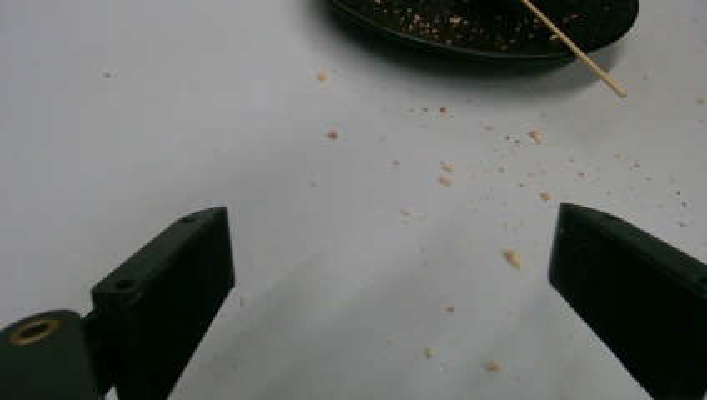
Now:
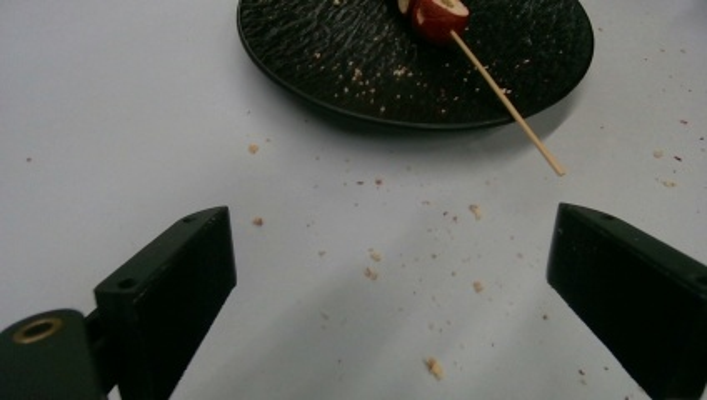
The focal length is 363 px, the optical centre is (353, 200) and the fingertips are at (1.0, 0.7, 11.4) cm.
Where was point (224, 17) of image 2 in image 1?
out of view
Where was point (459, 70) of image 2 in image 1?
[511, 23]
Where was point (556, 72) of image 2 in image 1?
[604, 23]
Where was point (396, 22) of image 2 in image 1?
out of view
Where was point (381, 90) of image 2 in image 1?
[441, 31]
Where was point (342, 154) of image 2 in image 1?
[406, 86]
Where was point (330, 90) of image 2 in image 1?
[396, 26]
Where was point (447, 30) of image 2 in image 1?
out of view
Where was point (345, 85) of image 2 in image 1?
[409, 24]
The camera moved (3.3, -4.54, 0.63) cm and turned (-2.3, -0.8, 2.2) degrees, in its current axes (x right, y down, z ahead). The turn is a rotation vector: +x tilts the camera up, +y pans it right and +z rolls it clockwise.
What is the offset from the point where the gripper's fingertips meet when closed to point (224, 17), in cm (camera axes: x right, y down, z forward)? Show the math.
Match in image 1: out of view, so can't triangulate
Depth by eye ≈ 24.4 cm
Right of the camera ≈ -8.8 cm
Down from the camera ≈ -12.4 cm
Offset = (right, down, depth) - fingertips = (-8.8, -12.4, 24.4) - (1.0, 0.7, 11.4) = (-9.8, -13.1, 13.0) cm
Between the fingers? no
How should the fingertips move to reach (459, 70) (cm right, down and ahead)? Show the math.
Match in image 1: (511, 23)
Lens distortion: small
Without the rotation = (511, 23) rotated by (2.3, 0.8, -2.2) degrees = (513, -3)
Shift in y = -3 - 70 = -73 px
Pixels from centre = -3 - 200 = -203 px
Depth = (focal length · move down - pixels from centre · move ahead) / shift = (363 · (-4.54) - (-203) · 0.63) / (-73) = (-1648.02 - (-127.89)) / (-73) = -1520.13 / (-73) = 20.8 cm
Right of the camera = (x - centre x) · depth / focal length = (459 - 353) · 20.8 / 363 = 6.1 cm
Down from the camera = (y - centre y) · depth / focal length = (70 - 200) · 20.8 / 363 = -7.4 cm
Offset = (right, down, depth) - fingertips = (6.1, -7.4, 20.8) - (1.0, 0.7, 11.4) = (5.1, -8.1, 9.4) cm
Between the fingers? no
